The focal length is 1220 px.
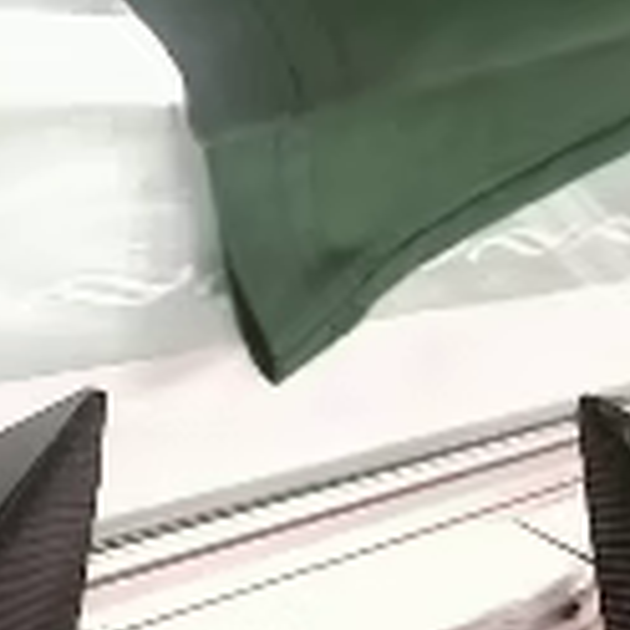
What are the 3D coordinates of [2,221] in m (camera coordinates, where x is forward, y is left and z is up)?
(0.193, 0.049, 0.015)

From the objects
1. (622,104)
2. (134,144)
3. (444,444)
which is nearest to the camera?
(134,144)

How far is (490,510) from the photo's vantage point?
38.7 centimetres

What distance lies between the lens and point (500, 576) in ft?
1.438

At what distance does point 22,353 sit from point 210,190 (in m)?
0.044

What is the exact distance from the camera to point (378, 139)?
0.225m

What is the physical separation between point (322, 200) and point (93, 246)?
4.5 cm

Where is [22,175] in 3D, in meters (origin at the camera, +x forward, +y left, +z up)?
(0.189, 0.045, 0.022)

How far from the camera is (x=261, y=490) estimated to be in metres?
0.299

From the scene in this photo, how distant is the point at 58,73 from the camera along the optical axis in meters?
0.179

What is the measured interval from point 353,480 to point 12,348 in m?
0.129

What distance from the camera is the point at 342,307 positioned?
25.6 centimetres

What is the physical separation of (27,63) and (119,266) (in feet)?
0.161

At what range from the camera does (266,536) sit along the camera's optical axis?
1.036 feet

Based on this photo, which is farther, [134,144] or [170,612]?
[170,612]

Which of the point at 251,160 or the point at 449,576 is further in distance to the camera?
the point at 449,576

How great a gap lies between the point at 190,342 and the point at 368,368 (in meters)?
0.059

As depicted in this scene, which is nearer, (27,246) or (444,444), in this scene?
(27,246)

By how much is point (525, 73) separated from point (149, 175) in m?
0.080

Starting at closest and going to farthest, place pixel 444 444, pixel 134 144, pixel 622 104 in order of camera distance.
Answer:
1. pixel 134 144
2. pixel 622 104
3. pixel 444 444

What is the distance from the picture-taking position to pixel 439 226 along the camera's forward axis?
0.843 feet

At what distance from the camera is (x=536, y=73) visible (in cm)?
23.9

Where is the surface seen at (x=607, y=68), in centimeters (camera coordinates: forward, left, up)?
(25.2, -6.1, 5.2)
